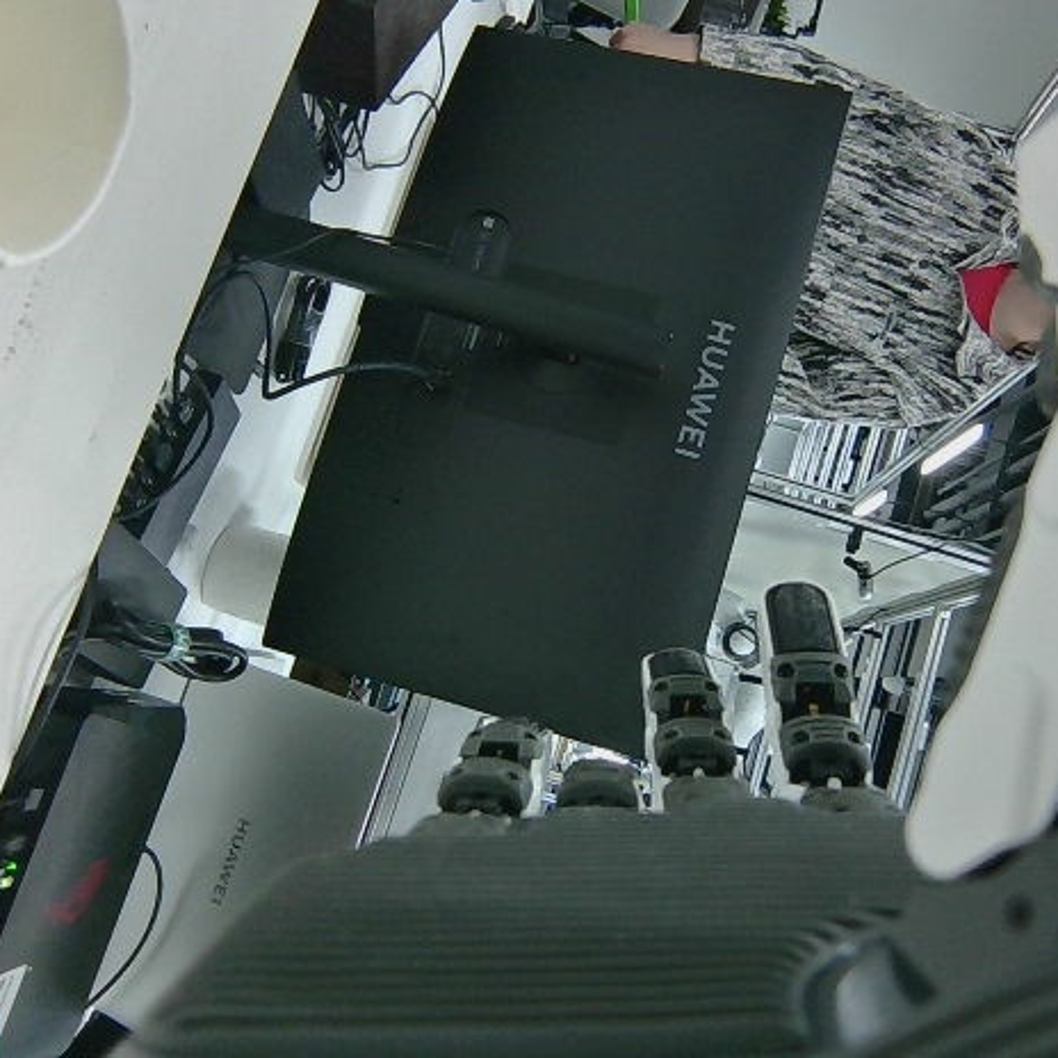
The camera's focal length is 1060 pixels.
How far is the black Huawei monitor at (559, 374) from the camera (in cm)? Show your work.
Actual size ≈ 52.2 cm
Edges: (465, 703), (651, 59)
Size in the image = √((651 − 465)² + (703 − 59)²) = 670 px
Depth = focal length × actual size ÷ size in the image = 1060 × 52.2 ÷ 670 = 82.6 cm
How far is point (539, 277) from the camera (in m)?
0.80
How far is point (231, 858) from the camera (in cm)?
88.1
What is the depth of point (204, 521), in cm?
87.0
